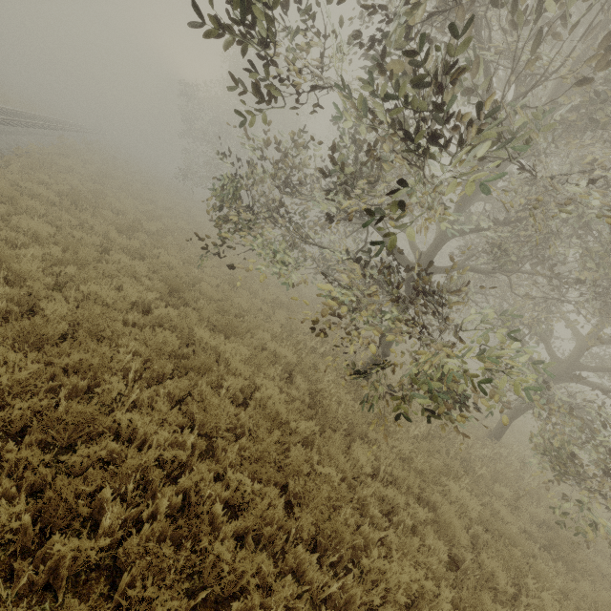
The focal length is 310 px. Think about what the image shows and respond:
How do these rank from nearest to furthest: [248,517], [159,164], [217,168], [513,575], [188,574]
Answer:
[188,574]
[248,517]
[513,575]
[217,168]
[159,164]

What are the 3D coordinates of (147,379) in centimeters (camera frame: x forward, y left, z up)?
(536, 277, -130)

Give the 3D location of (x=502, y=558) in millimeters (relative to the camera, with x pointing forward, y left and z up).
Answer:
(5562, -3590, -4598)

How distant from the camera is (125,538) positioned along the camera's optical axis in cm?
327

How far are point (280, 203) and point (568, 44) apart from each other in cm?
855

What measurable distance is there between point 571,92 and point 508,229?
3.53 m

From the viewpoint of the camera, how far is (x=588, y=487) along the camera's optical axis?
6430 mm

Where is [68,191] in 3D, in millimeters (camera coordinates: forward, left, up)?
(11875, 9222, 4435)

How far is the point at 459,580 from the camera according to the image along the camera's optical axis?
497 cm

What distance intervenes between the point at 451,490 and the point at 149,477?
244 inches

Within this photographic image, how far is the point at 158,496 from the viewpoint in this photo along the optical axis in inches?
143

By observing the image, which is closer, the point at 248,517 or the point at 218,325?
the point at 248,517

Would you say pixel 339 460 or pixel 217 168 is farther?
pixel 217 168

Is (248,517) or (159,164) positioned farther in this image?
(159,164)

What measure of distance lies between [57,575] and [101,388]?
96.6 inches

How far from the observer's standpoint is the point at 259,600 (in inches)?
124

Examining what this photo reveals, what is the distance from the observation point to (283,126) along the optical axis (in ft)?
105

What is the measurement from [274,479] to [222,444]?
988 mm

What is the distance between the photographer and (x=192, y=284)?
10.6m

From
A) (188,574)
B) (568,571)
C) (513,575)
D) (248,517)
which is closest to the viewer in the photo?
(188,574)

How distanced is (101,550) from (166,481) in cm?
101

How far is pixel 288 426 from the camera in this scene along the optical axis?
5906 millimetres

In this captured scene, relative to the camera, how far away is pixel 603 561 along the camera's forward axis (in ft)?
23.9
